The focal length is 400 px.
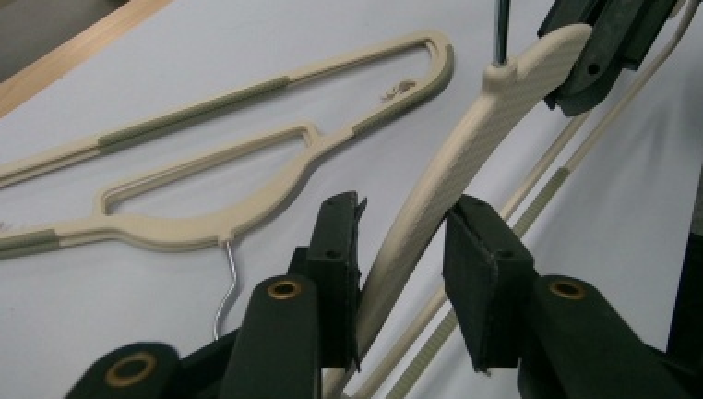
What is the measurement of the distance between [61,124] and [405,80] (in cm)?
28.4

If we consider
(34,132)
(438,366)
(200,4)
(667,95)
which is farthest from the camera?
(200,4)

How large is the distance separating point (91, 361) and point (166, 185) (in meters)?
0.12

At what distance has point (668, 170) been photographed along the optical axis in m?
0.24

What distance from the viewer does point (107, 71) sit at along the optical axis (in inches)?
14.64

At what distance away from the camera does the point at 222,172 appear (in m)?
0.28

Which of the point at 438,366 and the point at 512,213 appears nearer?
the point at 438,366

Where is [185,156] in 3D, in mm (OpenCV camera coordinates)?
(-121, -32, 295)

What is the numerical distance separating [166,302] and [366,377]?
0.12 meters

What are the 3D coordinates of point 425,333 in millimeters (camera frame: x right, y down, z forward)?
(38, 69, 204)

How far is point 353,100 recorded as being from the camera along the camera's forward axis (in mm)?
312

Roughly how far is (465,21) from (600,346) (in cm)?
35.5

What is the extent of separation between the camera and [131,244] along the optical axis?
257 millimetres

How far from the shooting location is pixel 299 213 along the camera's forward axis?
25.6 centimetres

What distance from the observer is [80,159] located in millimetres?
305

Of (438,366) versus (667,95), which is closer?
(438,366)

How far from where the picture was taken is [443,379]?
19.0cm

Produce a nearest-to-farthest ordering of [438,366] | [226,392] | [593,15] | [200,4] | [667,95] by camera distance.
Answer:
[226,392], [593,15], [438,366], [667,95], [200,4]

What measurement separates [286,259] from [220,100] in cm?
15.0

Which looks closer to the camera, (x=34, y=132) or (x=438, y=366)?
(x=438, y=366)

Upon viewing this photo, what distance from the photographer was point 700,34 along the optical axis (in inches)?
12.11

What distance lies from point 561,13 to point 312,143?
0.625 ft

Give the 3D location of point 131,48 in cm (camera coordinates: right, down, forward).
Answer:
(-21.1, -14.5, 38.9)
